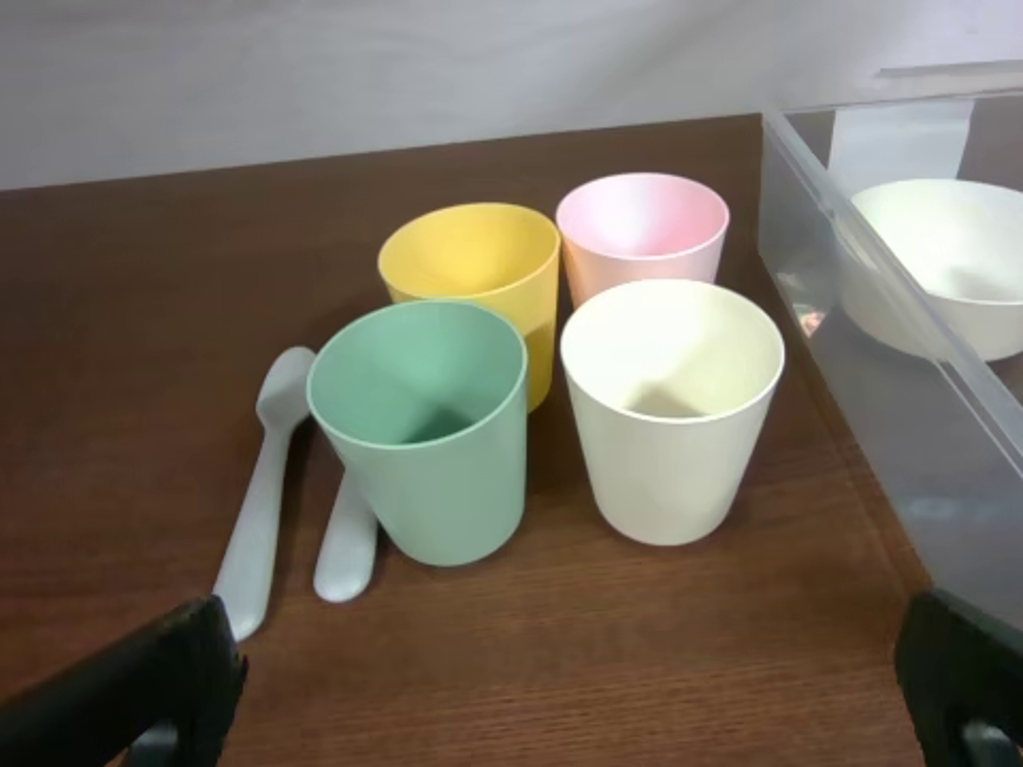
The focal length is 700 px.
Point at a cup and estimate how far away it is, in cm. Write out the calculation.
Position in the image: (670, 348)
Edges: (609, 523), (698, 281)
Span in the image = √((698 - 609)² + (523 - 281)²) = 258 px
Real span ≈ 9.9 cm
Depth = focal length × real span / span in the image = 700 × 9.9 / 258 = 26.9 cm
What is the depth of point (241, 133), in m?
0.57
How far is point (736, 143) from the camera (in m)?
0.55
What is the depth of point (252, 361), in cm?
38.1
